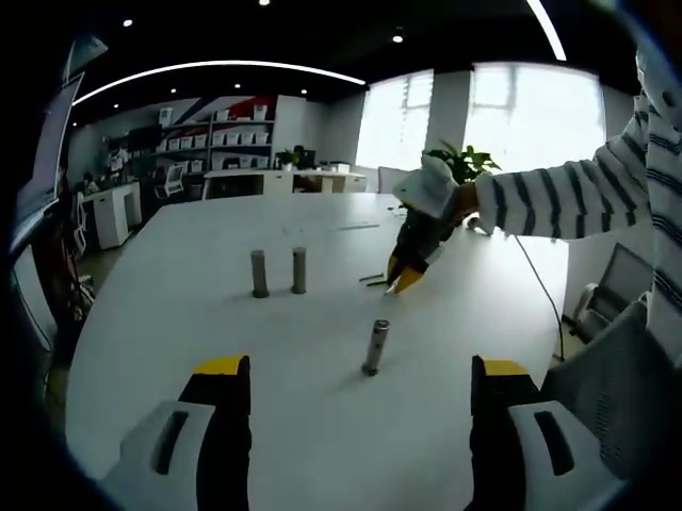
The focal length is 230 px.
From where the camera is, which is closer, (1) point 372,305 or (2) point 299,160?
(1) point 372,305

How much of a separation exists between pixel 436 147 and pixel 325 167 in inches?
75.63

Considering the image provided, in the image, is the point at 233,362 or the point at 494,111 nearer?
the point at 233,362

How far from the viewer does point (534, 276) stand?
498 mm

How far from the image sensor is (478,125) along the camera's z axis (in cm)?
210.5

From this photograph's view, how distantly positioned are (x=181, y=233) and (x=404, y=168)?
3388 mm

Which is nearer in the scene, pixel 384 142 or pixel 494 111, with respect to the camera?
pixel 494 111

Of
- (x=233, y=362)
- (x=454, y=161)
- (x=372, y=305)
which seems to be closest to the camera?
(x=233, y=362)

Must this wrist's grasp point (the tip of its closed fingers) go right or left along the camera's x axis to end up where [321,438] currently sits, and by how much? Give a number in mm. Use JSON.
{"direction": "left", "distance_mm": 32}

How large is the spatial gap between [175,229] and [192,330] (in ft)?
1.50

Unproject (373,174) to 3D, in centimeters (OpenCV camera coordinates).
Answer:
(29.6, -158.1, 390.3)

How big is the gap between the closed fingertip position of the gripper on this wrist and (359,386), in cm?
9.4

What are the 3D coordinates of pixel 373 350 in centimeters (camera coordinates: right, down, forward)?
(1.5, 8.0, 19.1)

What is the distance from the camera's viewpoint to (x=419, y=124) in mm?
2881

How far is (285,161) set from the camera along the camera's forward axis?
2987 mm

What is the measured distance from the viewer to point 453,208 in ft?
0.95

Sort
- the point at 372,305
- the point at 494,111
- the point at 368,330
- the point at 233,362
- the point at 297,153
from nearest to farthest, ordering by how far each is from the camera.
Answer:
1. the point at 233,362
2. the point at 368,330
3. the point at 372,305
4. the point at 494,111
5. the point at 297,153

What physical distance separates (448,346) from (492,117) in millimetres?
2889

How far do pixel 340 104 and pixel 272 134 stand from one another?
1.73 meters

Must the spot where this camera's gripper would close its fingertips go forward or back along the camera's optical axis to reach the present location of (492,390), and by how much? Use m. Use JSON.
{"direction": "back", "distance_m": 0.047}

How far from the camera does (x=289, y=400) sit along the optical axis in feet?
0.54

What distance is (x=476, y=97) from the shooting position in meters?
1.99

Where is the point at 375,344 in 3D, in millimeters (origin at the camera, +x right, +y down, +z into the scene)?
(16, 72, 186)

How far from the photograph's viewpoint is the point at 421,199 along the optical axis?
268 millimetres

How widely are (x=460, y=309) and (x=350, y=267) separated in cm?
20.6

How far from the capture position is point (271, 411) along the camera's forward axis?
0.489 feet

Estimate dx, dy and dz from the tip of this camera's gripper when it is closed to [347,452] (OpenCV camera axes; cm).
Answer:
(-1.1, 8.8, 1.0)
